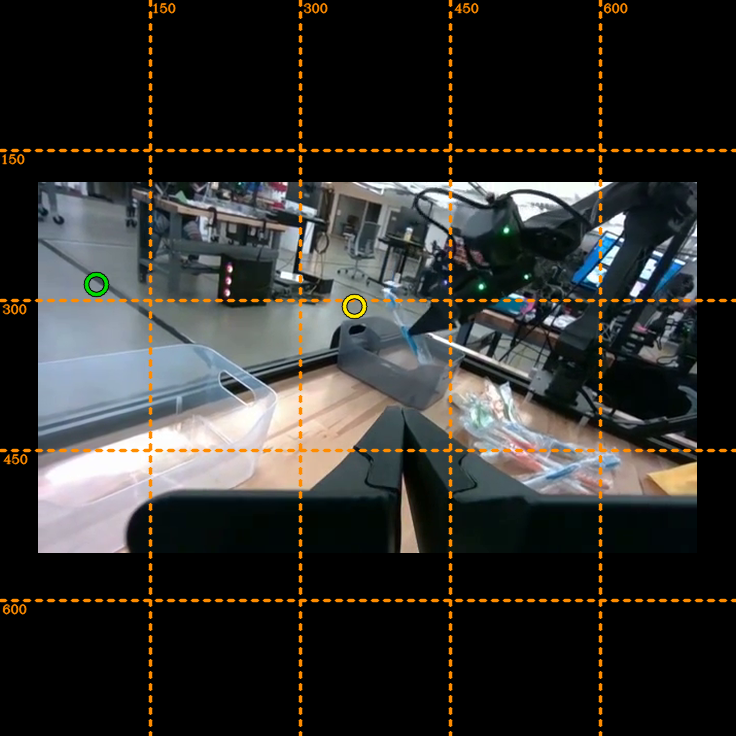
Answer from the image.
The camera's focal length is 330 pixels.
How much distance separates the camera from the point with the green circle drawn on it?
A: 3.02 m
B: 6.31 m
A
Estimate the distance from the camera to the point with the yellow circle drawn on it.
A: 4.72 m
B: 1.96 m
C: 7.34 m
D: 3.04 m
A
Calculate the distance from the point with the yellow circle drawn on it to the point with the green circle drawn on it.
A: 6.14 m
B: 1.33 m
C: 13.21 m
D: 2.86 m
D
